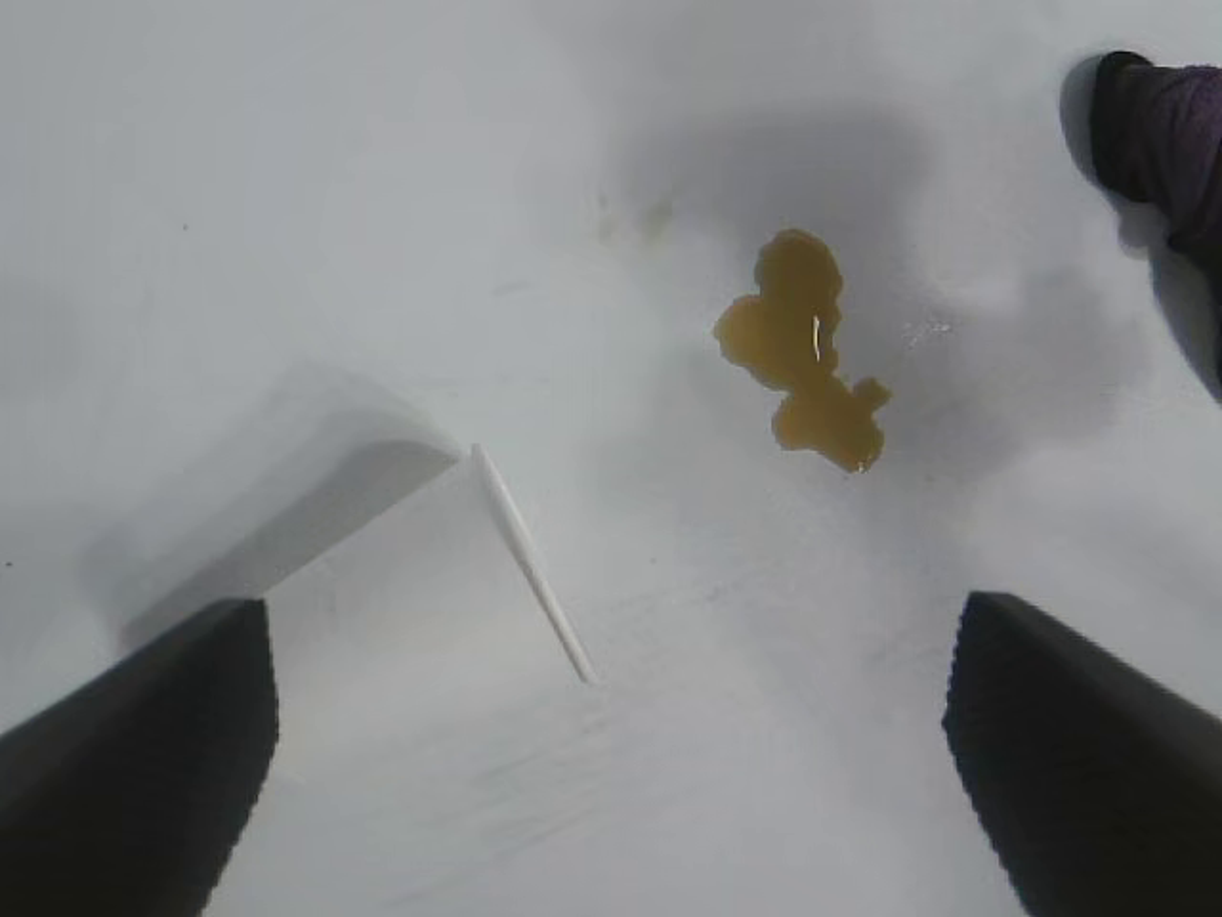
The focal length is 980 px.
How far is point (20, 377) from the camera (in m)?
0.244
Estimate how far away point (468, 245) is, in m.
0.272
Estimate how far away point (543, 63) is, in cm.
27.4
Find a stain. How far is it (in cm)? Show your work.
Location: (778, 333)
Endpoints: (758, 258), (847, 471)
Apparent size = sqrt((847 - 758)^2 + (471 - 258)^2) = 231 px
True size: about 7.2 cm
Depth = focal length * true size / apparent size = 980 * 7.2 / 231 = 30.5 cm
